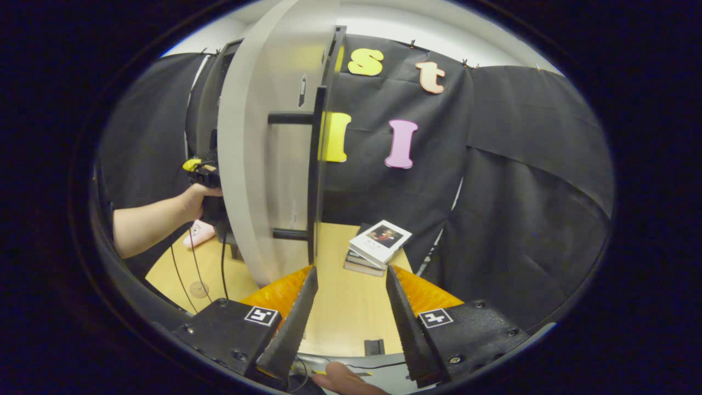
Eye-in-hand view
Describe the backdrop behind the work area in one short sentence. Black fabric hangs along the walls, with colourful letter shapes on it.
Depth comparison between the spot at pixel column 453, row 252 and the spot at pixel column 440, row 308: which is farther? Farther: the spot at pixel column 453, row 252
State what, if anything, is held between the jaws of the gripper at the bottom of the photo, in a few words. Nothing, the jaws are empty.
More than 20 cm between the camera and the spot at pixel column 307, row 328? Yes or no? Yes.
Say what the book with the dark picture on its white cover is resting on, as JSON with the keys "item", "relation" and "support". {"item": "white book with a dark picture on its cover", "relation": "on", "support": "other books"}
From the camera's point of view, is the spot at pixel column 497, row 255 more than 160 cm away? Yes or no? No.
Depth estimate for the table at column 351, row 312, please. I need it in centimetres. The table at column 351, row 312 sits about 44 cm away.
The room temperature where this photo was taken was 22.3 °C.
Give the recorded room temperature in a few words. 22.3 °C
